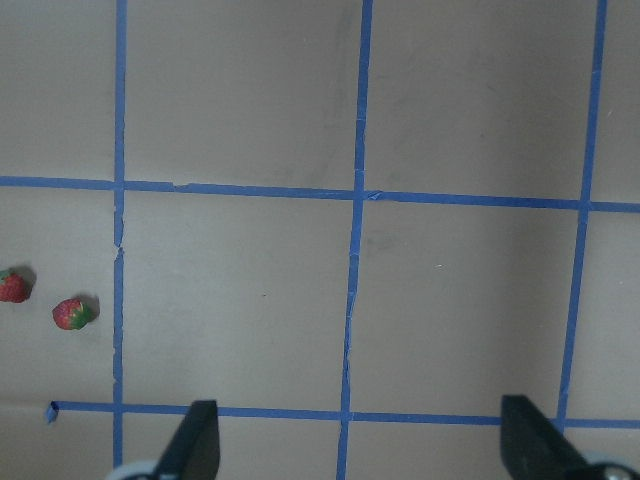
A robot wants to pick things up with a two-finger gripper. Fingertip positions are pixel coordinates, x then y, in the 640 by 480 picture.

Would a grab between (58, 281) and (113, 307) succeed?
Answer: No

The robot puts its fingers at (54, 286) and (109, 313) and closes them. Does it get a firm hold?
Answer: No

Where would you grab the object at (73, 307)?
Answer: [[64, 289], [91, 334]]

